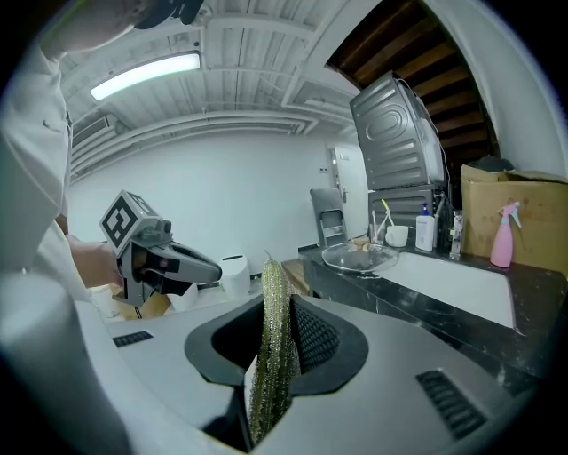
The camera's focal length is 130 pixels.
- what depth is point <313, 210> at
(Unit: m)
- Around 2.26 metres.
- So how far away from us is point <354, 195> in this picture (m)?
- Around 2.72 metres.
- If I'm looking through this camera, how far away is point <272, 138> (m)?
- Around 2.14 metres.
- Need depth of point <217, 188> from the camera. (Unit: m)
- Around 1.93 metres.
- How far off is point <304, 237> from whoever took this picture (m)?
- Around 2.46 metres.
- does point <169, 208> sit closer to the lens than point <289, 308> does
Yes or no?
- No.
